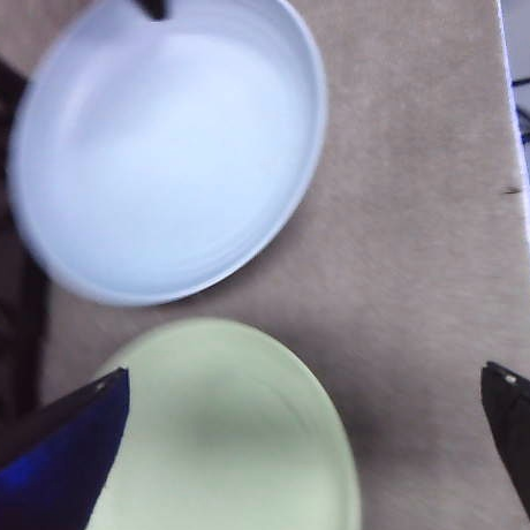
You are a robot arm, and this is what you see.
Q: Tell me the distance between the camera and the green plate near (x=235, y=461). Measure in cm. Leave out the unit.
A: 32.4
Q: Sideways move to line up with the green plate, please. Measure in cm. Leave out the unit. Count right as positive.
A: -4.4
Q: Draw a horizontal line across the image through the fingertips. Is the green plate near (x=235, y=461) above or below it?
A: below
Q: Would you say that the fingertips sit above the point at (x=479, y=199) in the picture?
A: no
